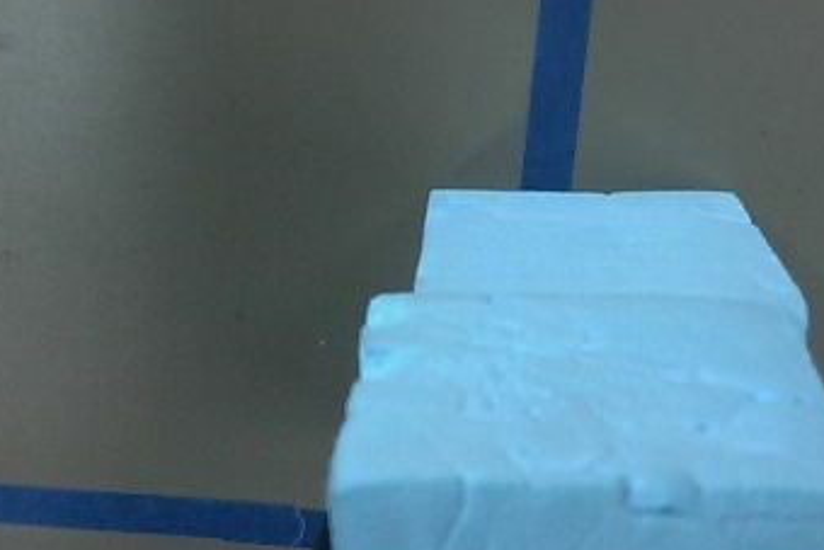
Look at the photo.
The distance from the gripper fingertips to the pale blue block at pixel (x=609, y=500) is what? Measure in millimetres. Approximately 36 millimetres.
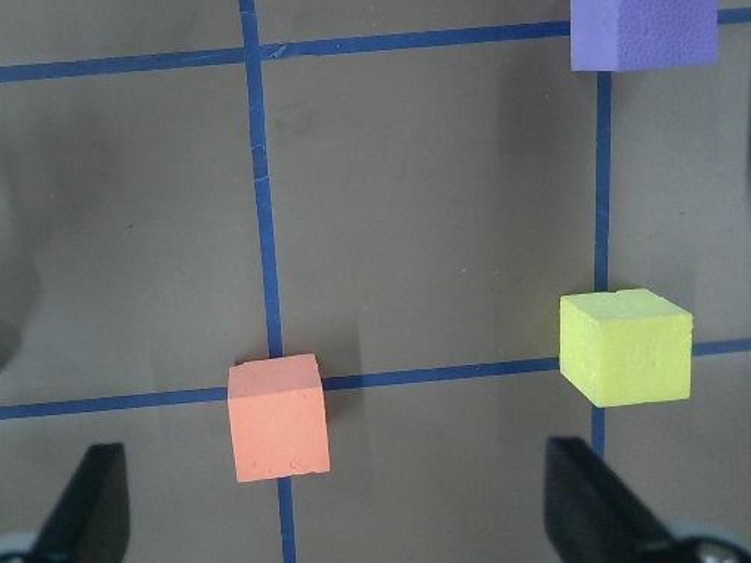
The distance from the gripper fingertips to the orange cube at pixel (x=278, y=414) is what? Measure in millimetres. Approximately 289 millimetres.
